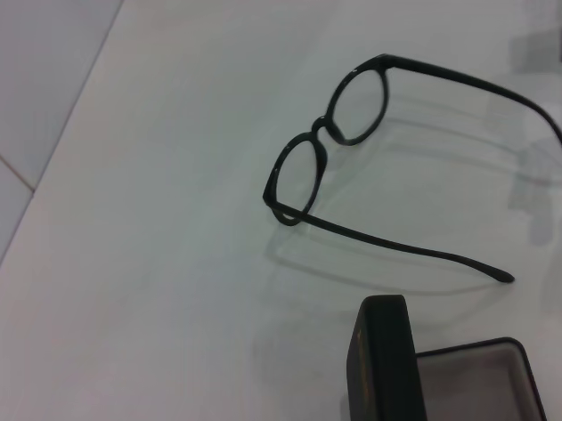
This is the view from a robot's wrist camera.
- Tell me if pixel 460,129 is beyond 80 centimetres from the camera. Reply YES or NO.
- NO
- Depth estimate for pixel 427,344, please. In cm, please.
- 28.8 centimetres
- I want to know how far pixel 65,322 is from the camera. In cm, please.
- 38.1 centimetres
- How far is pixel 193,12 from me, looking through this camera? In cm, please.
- 64.0 centimetres
